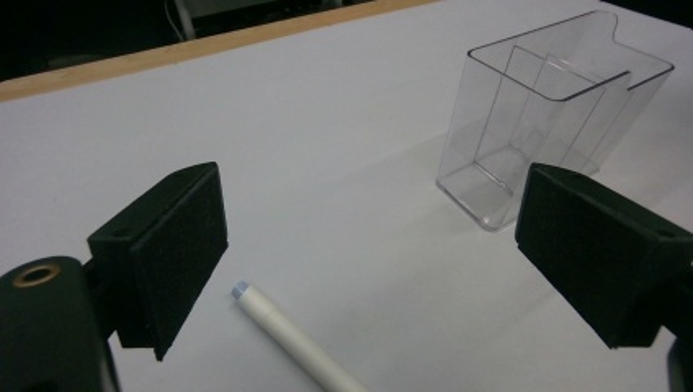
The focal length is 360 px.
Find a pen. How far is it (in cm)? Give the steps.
Pixel: (295, 343)
Edges: (287, 353), (305, 334)
Span in the image = sqrt((305 - 287)^2 + (353 - 334)^2) = 26 px
True span ≈ 1.3 cm
Depth = focal length * true span / span in the image = 360 * 1.3 / 26 = 18.0 cm
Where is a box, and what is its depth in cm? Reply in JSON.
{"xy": [546, 123], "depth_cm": 17.6}
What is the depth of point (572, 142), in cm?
20.9
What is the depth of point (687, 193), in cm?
26.6
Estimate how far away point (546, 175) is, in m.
0.088
